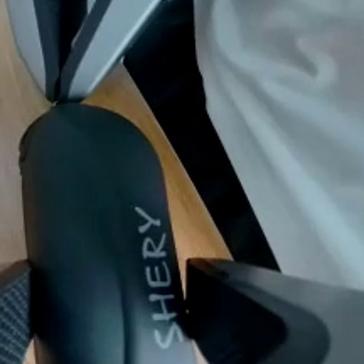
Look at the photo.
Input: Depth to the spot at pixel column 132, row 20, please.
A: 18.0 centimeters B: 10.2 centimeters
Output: B: 10.2 centimeters
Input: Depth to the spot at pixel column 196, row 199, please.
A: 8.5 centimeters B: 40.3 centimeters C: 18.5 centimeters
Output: C: 18.5 centimeters
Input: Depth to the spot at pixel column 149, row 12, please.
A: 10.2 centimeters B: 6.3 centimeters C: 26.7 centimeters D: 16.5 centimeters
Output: A: 10.2 centimeters
